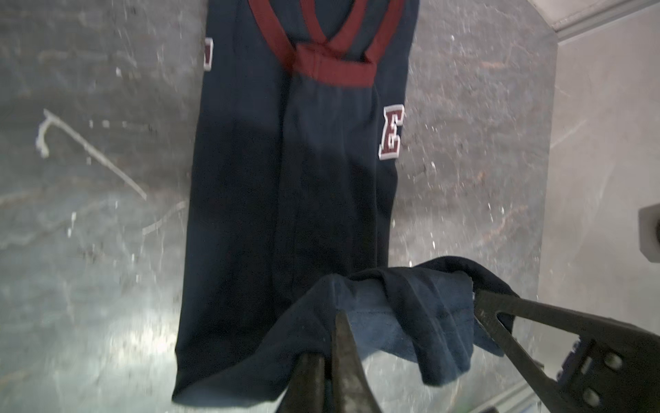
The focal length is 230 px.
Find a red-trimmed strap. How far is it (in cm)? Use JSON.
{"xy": [335, 72], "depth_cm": 21.0}
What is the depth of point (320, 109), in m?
0.21
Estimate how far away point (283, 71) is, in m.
0.20
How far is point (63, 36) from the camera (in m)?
0.14
